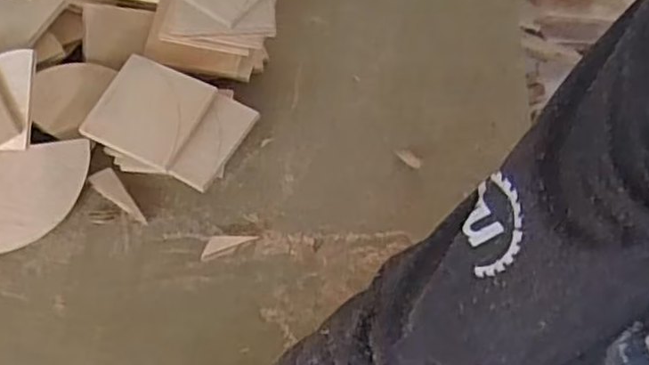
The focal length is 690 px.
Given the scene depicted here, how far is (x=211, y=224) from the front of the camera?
66.9 cm

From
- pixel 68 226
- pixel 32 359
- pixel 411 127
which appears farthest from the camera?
pixel 411 127

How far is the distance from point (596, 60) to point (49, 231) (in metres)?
0.531

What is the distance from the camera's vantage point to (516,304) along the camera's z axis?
1.019 ft

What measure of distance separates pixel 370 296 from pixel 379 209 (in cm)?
29.1

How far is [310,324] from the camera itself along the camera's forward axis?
0.631 meters

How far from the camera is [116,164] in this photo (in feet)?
2.222

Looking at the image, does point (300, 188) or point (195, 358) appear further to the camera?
point (300, 188)

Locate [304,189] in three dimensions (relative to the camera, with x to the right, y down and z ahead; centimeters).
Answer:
(-2.2, 0.6, 69.2)

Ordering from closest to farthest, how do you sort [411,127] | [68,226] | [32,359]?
[32,359] → [68,226] → [411,127]

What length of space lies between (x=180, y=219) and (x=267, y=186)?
0.303 feet

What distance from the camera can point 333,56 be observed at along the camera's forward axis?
2.520 ft

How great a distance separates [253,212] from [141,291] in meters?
0.130

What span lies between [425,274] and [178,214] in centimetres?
36.9

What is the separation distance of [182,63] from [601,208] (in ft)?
1.662

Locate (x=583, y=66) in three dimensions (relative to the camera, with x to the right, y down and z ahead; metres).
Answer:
(0.108, -0.049, 0.296)

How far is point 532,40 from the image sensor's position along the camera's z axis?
59.92 inches

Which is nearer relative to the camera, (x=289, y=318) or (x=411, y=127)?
(x=289, y=318)

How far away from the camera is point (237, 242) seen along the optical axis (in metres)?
0.656

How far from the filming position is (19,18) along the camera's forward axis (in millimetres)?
652

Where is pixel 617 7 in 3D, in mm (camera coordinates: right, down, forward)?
(634, -383, 1526)

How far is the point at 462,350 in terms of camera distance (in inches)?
13.03

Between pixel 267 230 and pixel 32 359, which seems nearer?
pixel 32 359
